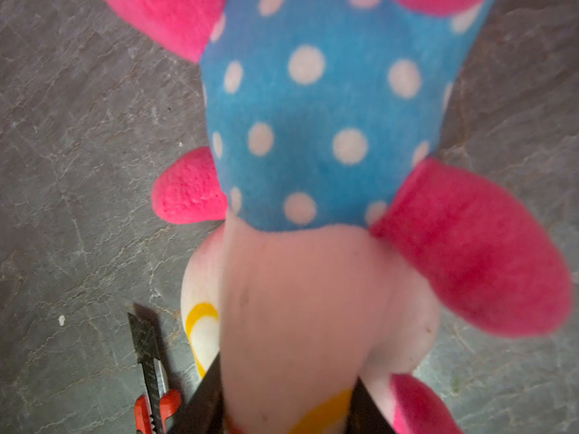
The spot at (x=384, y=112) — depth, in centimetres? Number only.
5.2

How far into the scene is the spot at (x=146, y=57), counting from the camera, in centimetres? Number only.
14.5

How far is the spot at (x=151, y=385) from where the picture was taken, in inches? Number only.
6.2

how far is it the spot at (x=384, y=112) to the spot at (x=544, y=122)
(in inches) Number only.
5.0

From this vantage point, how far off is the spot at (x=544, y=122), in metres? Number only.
0.124

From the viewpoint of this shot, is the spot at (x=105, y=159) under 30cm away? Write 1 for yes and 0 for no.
1

